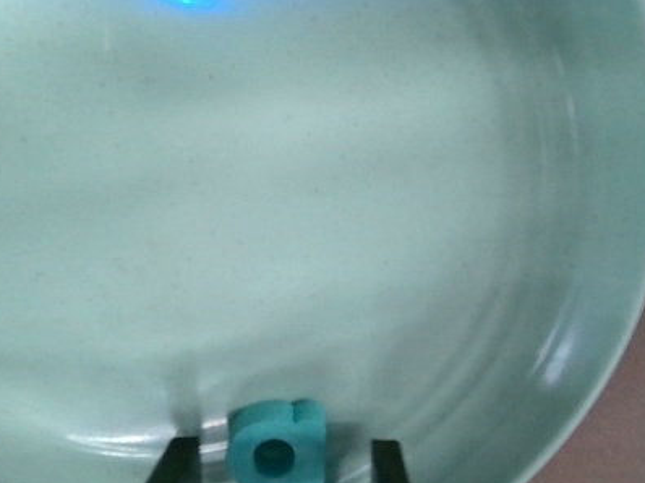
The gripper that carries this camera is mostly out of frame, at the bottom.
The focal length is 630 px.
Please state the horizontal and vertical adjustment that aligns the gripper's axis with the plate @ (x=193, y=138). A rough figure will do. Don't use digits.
left: two centimetres; up: nine centimetres
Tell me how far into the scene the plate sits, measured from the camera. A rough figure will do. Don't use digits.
twelve centimetres
